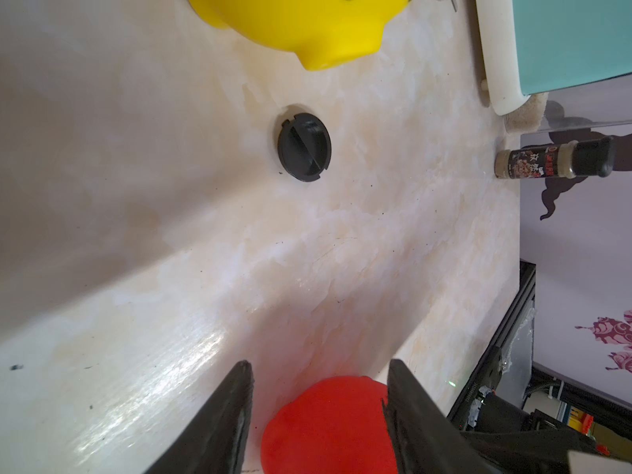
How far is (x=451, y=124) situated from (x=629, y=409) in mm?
712

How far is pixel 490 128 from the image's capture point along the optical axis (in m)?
0.336

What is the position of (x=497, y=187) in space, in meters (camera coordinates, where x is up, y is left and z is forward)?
(0.066, -0.260, 0.378)

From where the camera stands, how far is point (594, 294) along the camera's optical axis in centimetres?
51.0

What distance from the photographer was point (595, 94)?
0.299m

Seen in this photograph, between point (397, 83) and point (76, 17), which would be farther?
point (397, 83)

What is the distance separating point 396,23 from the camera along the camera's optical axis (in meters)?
0.201

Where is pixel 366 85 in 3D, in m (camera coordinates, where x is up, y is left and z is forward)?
(0.104, -0.037, 0.190)

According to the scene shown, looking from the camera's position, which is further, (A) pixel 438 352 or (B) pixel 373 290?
(A) pixel 438 352

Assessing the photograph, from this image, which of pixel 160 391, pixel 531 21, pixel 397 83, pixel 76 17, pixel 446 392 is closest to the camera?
pixel 76 17

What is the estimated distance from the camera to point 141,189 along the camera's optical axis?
0.380ft

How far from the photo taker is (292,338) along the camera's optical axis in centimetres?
18.2

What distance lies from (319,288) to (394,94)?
156 millimetres

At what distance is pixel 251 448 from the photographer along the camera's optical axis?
175 mm

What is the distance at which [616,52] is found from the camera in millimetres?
220

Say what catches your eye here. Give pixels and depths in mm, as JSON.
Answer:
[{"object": "black plug", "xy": [304, 146], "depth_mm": 158}]

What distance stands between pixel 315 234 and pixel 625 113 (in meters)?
0.379

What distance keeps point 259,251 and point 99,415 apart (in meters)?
0.098
